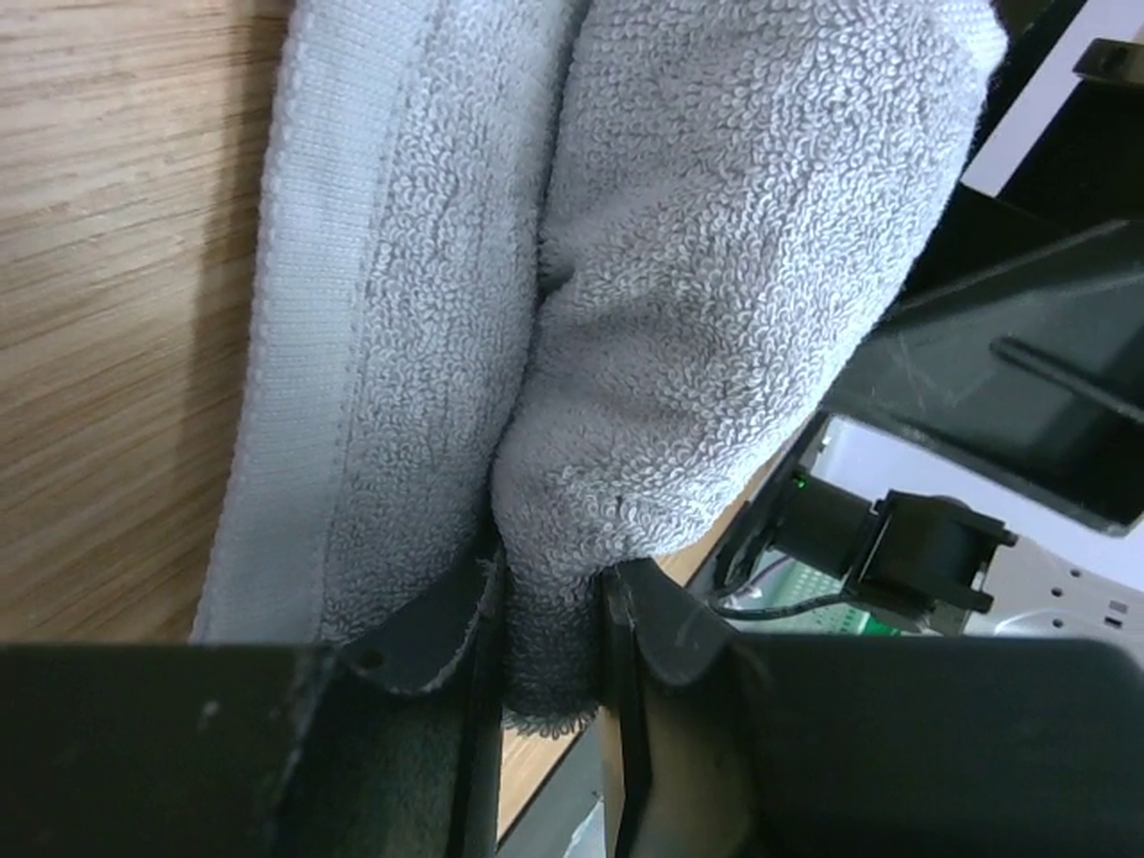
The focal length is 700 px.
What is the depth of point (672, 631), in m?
0.08
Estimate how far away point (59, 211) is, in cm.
6.7
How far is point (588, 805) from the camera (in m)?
0.40
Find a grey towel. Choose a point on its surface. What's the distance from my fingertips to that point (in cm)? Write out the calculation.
Where the fingertips would meet: at (557, 519), depth ≈ 14.9 cm
Grey towel: at (748, 161), depth ≈ 9.9 cm
Ahead = object depth − fingertip depth = 9.9 − 14.9 = -5.0 cm
Right of the fingertips ≈ 2.8 cm
Down from the fingertips ≈ -5.7 cm
Straight-line distance = √(ahead² + right² + down²) = √((-5.0)² + 2.8² + (-5.7)²) = 8.1 cm
